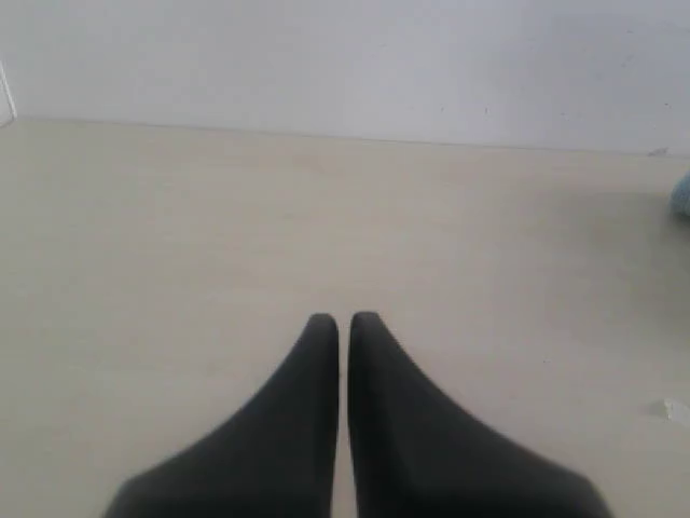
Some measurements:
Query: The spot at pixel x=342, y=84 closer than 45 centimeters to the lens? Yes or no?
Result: No.
